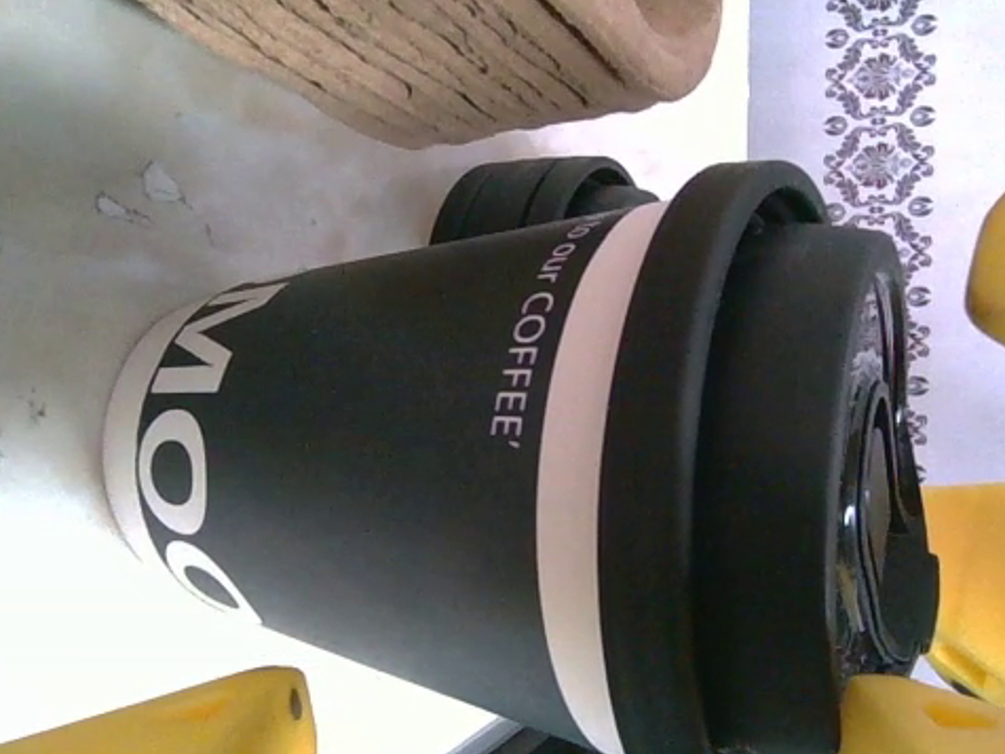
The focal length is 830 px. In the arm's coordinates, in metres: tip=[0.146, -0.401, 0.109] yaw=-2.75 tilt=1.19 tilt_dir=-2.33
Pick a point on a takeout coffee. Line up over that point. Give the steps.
Takeout coffee: at (433, 465)
Going straight down, the gripper lands at: (431, 683)
Error right in the image ≈ -0.002 m
Error up in the image ≈ 0.028 m
Image right, in the arm's axes = (cos(yaw), sin(yaw)) = (cos(-2.75), sin(-2.75)) = (-0.924, -0.382)
Image up, in the arm's axes = (-sin(yaw), cos(yaw)) = (0.382, -0.924)
Move = error right × image right + error up × image up = -0.002 × (-0.924, -0.382) + 0.028 × (0.382, -0.924) = (0.013, -0.025) m
Goal = tip + move = (0.146, -0.401) + (0.013, -0.025) = (0.159, -0.426) m
Length of the move = √(0.013² + (-0.025)²) = 0.028 m
Lined up already (within 0.02 m)? 0.028 ≥ 0.02, so no
